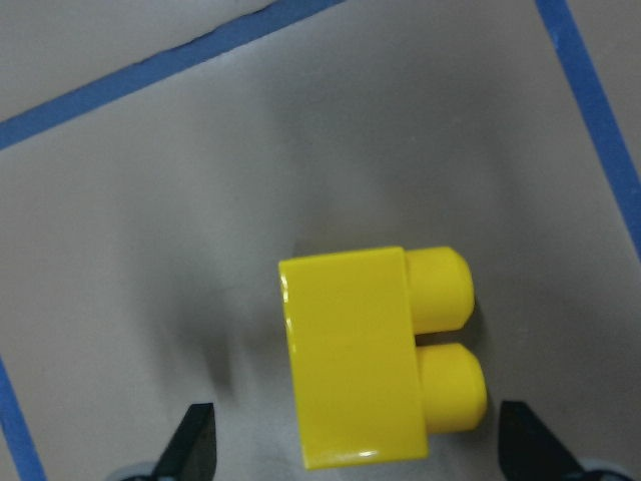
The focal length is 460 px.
[INFO] the spot at (x=59, y=39) distance from the spot at (x=552, y=30) (mm): 184
[INFO] the spot at (x=59, y=39) distance to camera (mm): 178
[INFO] camera depth of the spot at (x=536, y=162) (mm): 167
[INFO] line length the spot at (x=547, y=241) to the spot at (x=536, y=162) (mm): 28
[INFO] distance from camera to the spot at (x=26, y=198) (mm): 179
[INFO] 3D distance between the spot at (x=464, y=192) and the spot at (x=26, y=198) (mm): 166
[INFO] the spot at (x=552, y=30) camera range (mm): 166
